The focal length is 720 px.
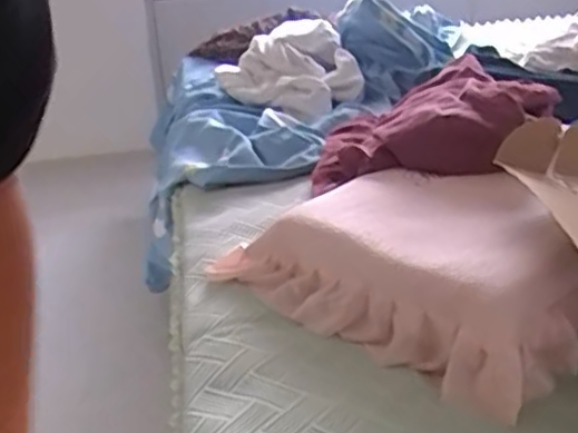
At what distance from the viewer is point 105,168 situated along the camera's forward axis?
227.2cm

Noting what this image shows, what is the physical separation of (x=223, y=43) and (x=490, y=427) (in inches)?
53.01

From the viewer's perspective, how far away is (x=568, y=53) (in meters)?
1.563

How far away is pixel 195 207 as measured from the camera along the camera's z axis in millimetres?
1263

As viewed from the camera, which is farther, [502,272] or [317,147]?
[317,147]

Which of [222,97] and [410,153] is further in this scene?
[222,97]

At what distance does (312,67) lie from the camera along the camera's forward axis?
5.116ft

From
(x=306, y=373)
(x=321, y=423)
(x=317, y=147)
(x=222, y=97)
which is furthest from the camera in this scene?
(x=222, y=97)

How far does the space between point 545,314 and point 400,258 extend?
17.9cm

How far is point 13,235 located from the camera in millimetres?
389

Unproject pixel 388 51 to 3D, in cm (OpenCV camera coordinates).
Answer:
(20.8, -34.7, 157.1)

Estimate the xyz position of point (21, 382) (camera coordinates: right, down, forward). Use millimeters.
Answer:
(-150, 93, 394)

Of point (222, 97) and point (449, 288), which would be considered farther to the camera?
point (222, 97)

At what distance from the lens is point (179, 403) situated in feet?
2.920

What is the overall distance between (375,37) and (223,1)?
24.53 inches

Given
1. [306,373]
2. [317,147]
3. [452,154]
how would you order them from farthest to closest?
[317,147], [452,154], [306,373]

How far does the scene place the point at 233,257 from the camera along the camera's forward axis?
1050 millimetres

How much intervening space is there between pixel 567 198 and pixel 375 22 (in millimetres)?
824

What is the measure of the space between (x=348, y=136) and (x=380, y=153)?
249mm

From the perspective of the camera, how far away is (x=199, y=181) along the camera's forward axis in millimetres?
1316

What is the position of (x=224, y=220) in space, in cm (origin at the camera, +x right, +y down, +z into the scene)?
(-10.5, 0.7, 117.2)

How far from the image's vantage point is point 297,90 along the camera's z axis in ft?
5.046

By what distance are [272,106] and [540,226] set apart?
0.711m
